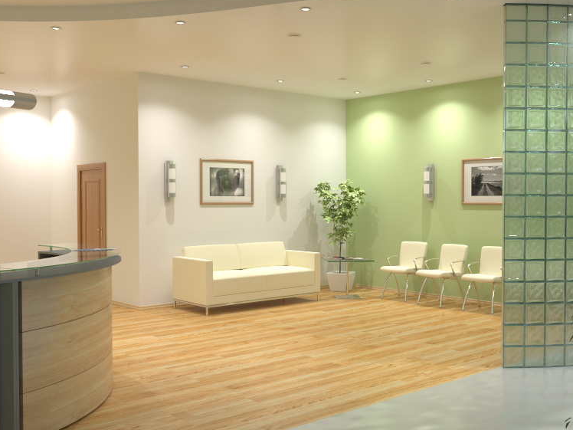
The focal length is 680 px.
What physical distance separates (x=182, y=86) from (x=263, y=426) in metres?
6.47

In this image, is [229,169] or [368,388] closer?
[368,388]

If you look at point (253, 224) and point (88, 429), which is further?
point (253, 224)

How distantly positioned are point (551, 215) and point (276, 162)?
5.71m

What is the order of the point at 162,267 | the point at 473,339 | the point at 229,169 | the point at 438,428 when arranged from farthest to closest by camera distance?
the point at 229,169, the point at 162,267, the point at 473,339, the point at 438,428

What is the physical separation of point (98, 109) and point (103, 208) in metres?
1.52

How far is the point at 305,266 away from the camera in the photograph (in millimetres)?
10544

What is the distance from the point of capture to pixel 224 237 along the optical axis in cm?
1058

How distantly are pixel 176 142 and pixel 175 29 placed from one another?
297 centimetres

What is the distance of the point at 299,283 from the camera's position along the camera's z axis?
1018cm

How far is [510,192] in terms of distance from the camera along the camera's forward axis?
6.20 meters

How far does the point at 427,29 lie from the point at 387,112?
4355 millimetres

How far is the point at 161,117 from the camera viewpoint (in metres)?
9.83

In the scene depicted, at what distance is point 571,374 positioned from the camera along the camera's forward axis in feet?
19.6

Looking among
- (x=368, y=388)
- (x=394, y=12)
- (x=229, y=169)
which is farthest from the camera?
(x=229, y=169)

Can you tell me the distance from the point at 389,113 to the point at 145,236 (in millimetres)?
4580

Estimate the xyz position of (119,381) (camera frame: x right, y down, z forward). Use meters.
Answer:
(-1.44, 1.43, 5.89)

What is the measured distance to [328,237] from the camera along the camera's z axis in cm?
1168

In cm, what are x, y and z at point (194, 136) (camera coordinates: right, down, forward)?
(-137, -117, 1019)

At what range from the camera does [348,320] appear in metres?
8.72

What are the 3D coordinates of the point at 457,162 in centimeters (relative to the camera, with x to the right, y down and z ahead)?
(263, -80, 1037)

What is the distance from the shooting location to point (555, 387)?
18.3ft

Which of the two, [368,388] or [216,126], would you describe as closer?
[368,388]
